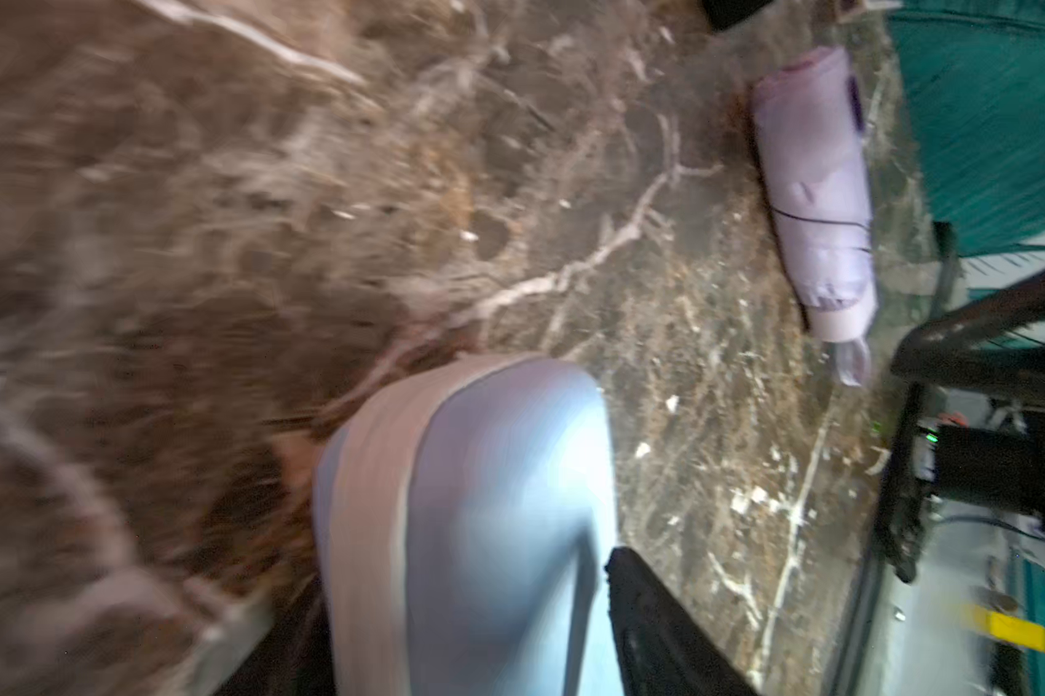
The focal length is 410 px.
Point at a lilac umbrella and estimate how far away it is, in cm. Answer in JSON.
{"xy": [811, 192], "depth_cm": 22.9}
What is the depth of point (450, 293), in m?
0.134
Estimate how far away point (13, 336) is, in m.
0.081
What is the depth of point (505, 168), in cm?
14.7
